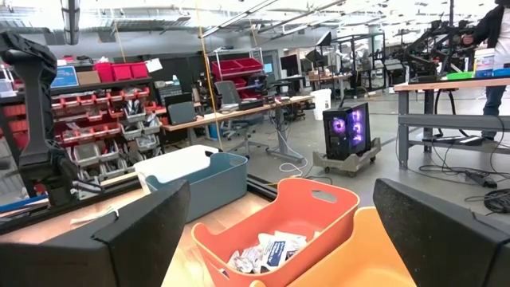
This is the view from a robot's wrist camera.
Measured along the approach axis, the fingertips are short of the orange bin at [301, 214] by 27 cm.
Relative to where the jaws point in the wrist view, the orange bin at [301, 214] is 21 cm down.
To center on the orange bin at [301, 214], the arm must translate right.
